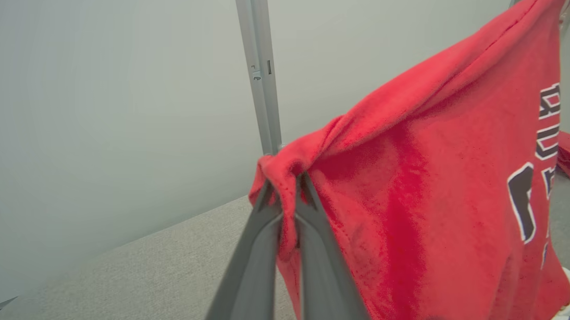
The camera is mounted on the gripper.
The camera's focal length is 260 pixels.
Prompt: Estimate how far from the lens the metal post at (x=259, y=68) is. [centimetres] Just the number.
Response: 54.7

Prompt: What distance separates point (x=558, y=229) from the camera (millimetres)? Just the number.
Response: 418

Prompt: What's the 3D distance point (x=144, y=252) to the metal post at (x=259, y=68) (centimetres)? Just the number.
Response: 40.8

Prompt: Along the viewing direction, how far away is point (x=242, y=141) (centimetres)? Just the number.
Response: 59.6

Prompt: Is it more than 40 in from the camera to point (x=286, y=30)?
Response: no

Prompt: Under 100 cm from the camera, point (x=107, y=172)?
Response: yes

